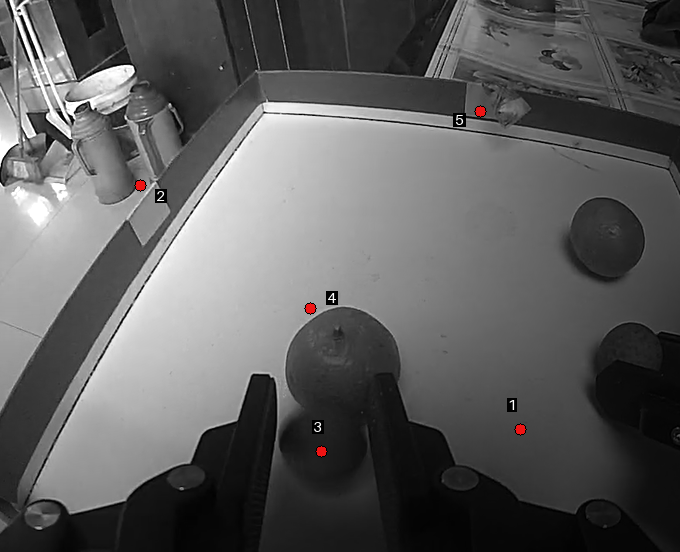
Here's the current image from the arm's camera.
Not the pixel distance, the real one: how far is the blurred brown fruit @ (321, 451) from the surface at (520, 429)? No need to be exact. 7 cm
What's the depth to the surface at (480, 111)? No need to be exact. 25 cm
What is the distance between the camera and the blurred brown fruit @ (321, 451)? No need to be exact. 12 cm
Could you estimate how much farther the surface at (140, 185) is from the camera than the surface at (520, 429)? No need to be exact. 144 cm
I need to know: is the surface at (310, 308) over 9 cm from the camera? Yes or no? yes
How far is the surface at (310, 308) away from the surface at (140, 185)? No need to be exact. 161 cm
